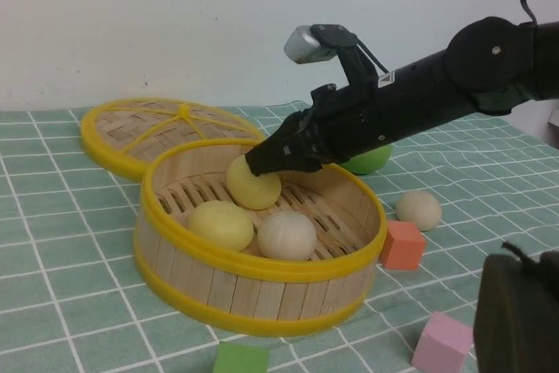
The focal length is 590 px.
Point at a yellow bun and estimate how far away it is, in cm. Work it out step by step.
Pixel: (256, 190)
Opposite edges: (226, 171), (277, 199)
Apparent size = √((277 − 226)² + (199 − 171)²) = 58 px
True size ≈ 5.6 cm
Depth = focal length × true size / apparent size = 590 × 5.6 / 58 = 57.0 cm
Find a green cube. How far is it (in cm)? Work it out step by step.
Pixel: (238, 355)
Opposite edges: (216, 359), (268, 359)
Apparent size = 268 − 216 = 52 px
True size ≈ 3.4 cm
Depth = focal length × true size / apparent size = 590 × 3.4 / 52 = 38.6 cm
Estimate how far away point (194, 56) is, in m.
0.817
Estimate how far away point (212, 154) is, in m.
0.598
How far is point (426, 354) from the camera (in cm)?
44.1
